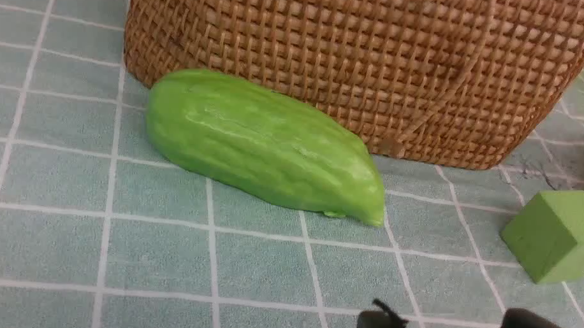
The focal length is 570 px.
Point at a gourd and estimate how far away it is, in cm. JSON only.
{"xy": [262, 142], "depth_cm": 27.5}
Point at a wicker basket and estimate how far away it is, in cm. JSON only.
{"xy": [354, 54], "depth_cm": 27.9}
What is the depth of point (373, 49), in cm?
27.9
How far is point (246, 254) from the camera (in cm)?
28.0
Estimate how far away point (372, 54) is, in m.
0.279
